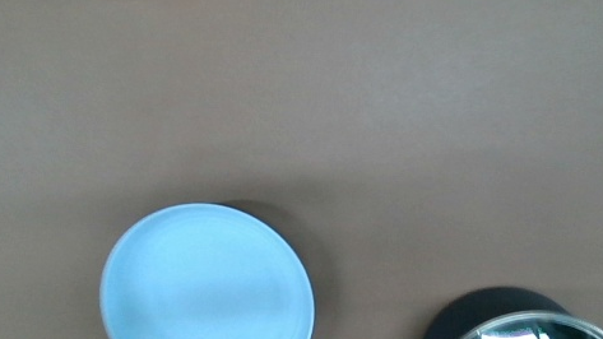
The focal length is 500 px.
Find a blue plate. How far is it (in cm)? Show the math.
Pixel: (207, 297)
Edges: (101, 303), (312, 303)
Span in pixels = 312 - 101 = 211 px
True span ≈ 19.8 cm
Depth = focal length × true span / span in pixels = 500 × 19.8 / 211 = 46.9 cm
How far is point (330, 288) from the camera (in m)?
0.47
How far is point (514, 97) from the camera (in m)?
0.42
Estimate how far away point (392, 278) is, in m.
0.47
